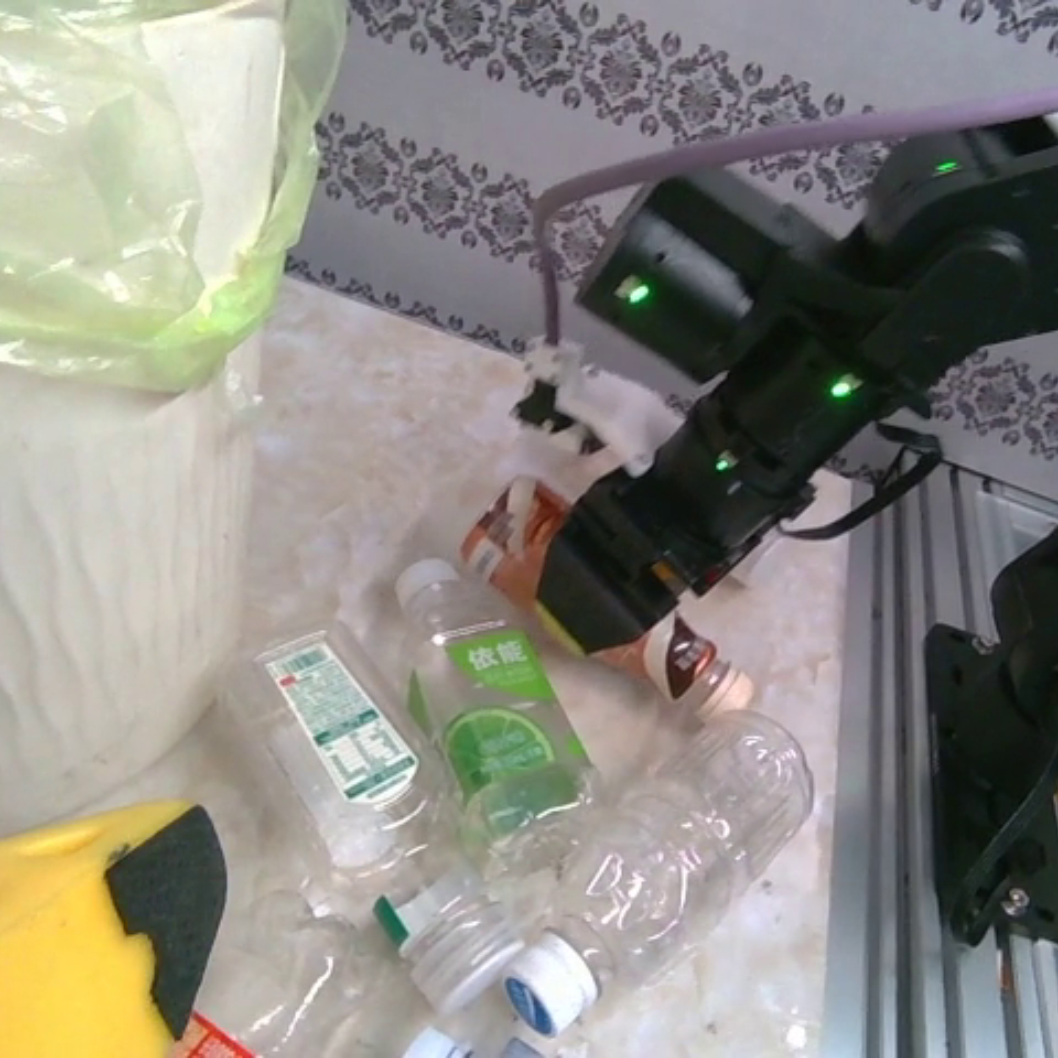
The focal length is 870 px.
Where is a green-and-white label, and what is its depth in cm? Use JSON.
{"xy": [360, 748], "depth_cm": 34.0}
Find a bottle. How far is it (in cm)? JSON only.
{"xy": [664, 860], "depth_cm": 34.9}
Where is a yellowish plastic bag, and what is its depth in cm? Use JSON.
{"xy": [76, 197], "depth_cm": 18.7}
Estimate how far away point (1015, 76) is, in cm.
55.6
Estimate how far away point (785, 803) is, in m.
0.385
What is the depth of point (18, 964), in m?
0.064
